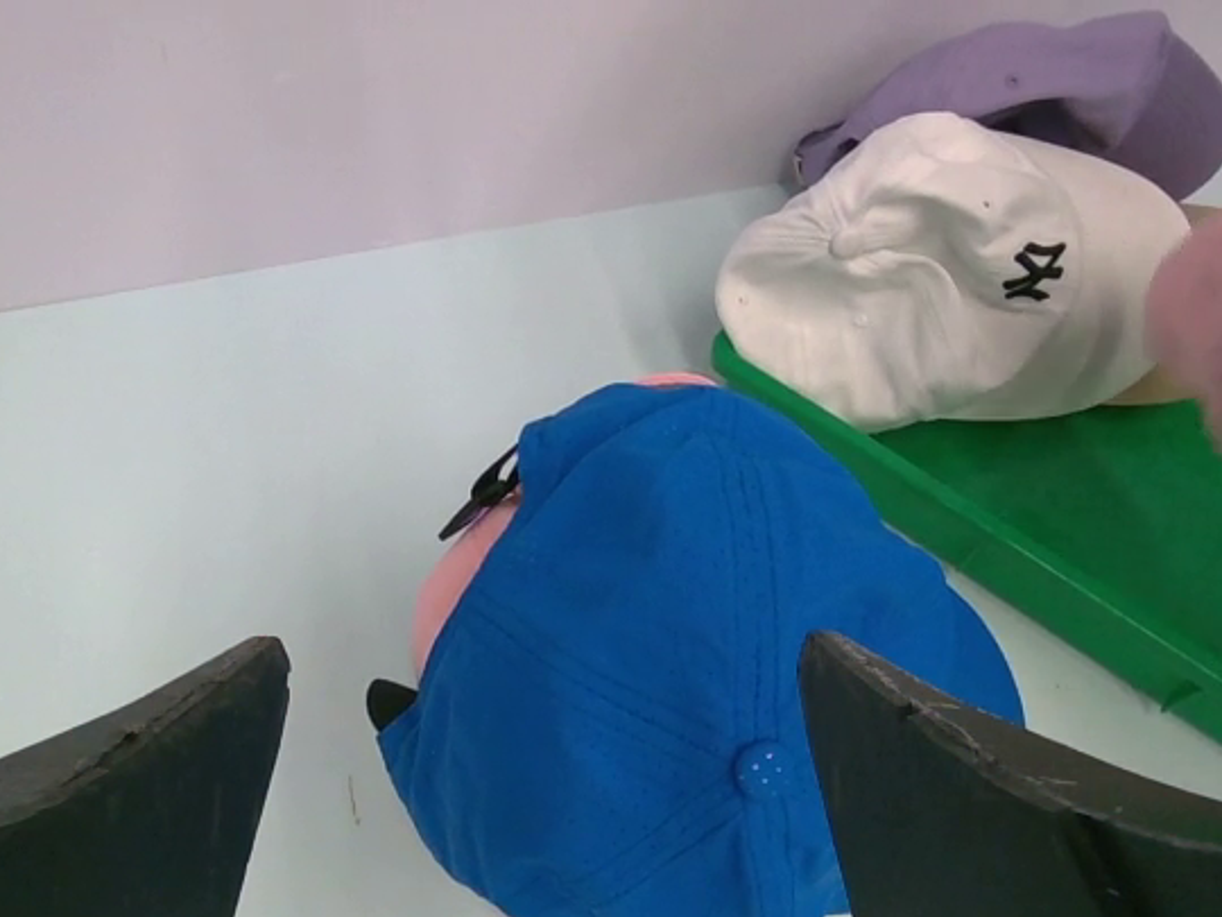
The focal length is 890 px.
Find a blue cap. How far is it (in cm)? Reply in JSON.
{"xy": [600, 768], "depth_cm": 23.7}
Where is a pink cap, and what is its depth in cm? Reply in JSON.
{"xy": [1209, 288], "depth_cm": 37.7}
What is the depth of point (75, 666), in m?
0.482
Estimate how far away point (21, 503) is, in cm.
53.2
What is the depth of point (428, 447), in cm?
55.3
